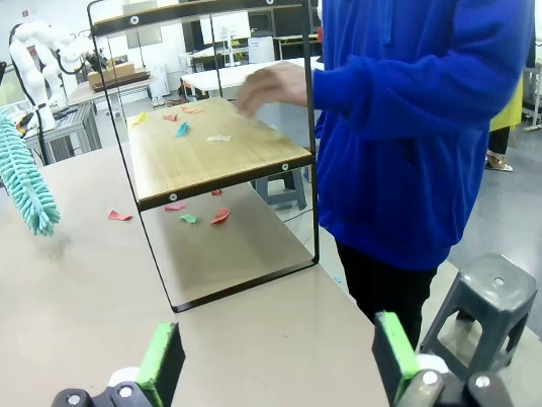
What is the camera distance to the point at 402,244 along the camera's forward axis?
0.58 metres

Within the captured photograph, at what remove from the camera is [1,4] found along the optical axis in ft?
13.11

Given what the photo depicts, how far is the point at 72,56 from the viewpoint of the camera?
80.86 inches

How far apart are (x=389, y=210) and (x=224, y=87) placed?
4.647 feet

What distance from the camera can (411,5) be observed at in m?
0.40

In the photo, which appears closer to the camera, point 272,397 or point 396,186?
point 272,397

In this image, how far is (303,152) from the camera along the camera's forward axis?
41.7cm

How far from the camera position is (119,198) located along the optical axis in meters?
0.72

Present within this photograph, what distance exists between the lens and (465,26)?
35.2cm

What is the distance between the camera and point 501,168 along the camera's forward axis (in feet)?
7.74

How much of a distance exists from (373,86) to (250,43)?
554.8 cm

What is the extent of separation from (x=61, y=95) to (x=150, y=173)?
105.71 inches

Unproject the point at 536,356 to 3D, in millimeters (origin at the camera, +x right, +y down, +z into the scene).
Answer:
(1010, 562, 1024)

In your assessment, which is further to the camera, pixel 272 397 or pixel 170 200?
pixel 170 200

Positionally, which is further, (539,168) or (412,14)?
(539,168)

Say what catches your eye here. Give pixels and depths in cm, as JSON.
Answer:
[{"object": "fluffy teal duster", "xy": [24, 172], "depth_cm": 54.1}, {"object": "grey stool", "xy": [489, 294], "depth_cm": 92.6}]

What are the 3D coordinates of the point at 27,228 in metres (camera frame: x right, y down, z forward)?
(-0.524, 0.048, 0.662)

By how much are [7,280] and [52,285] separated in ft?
0.37
